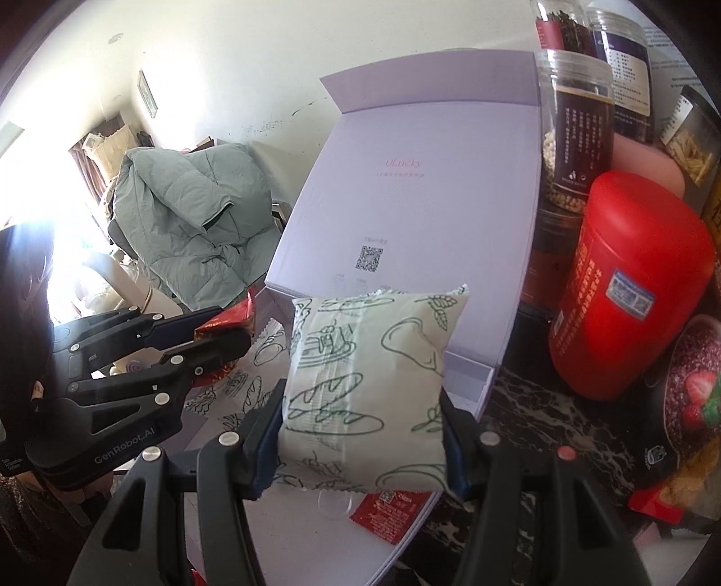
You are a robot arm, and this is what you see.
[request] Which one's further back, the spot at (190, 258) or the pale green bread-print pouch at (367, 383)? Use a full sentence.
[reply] Out of the spot at (190, 258) and the pale green bread-print pouch at (367, 383), the one further from the camera is the spot at (190, 258).
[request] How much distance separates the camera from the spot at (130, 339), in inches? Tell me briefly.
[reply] The spot at (130, 339) is at a depth of 5.1 inches.
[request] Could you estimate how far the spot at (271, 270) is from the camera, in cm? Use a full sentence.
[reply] From where the picture was taken, the spot at (271, 270) is about 26.7 centimetres away.
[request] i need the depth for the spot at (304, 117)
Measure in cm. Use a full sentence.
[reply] Along the camera's viewing axis, the spot at (304, 117) is 49.7 centimetres out.
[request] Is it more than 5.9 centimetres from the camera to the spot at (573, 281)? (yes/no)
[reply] Yes.
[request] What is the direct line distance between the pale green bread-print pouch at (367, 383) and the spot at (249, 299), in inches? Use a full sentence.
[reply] The distance separating the pale green bread-print pouch at (367, 383) and the spot at (249, 299) is roughly 3.9 inches.
